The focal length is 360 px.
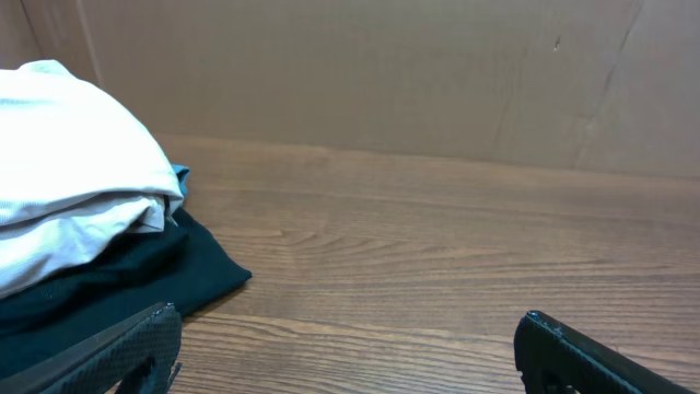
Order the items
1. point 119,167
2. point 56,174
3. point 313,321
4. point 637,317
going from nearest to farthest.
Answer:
point 56,174
point 119,167
point 313,321
point 637,317

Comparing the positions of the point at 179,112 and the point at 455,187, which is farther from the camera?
the point at 179,112

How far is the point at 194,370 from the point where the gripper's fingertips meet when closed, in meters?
0.212

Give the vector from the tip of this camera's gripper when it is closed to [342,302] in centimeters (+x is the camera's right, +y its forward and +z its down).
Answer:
(-0.7, 22.3, 6.0)

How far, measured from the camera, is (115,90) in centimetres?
58.3

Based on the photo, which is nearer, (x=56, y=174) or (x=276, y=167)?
(x=56, y=174)

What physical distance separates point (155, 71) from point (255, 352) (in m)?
0.500

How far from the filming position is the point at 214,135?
61.6cm

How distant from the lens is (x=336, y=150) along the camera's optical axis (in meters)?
0.607

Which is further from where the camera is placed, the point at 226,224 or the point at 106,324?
the point at 226,224

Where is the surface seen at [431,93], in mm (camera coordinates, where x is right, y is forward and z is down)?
(128, 571, -168)

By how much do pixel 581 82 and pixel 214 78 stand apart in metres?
0.582

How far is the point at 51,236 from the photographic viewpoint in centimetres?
22.1

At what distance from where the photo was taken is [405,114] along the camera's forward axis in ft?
1.929

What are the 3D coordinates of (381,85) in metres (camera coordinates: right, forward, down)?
(0.047, 0.567, -0.179)

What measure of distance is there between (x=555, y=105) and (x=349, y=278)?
46.4 centimetres

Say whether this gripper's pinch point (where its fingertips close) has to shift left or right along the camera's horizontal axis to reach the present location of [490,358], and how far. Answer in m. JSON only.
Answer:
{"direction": "right", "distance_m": 0.111}

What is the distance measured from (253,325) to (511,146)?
0.514 metres

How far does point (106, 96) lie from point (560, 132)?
0.640 metres

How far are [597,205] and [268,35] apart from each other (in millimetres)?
548

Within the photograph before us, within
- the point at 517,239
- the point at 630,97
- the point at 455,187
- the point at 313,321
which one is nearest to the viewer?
the point at 313,321

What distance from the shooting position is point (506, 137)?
0.600 meters

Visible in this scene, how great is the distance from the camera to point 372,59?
1.799ft

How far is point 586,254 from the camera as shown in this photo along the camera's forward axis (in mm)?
409

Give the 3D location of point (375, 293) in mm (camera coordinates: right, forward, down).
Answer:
(22, 330, 89)

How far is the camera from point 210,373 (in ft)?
0.822

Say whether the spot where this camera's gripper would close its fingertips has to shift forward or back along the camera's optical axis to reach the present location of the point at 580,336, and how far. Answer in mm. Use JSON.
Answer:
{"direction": "back", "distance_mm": 20}
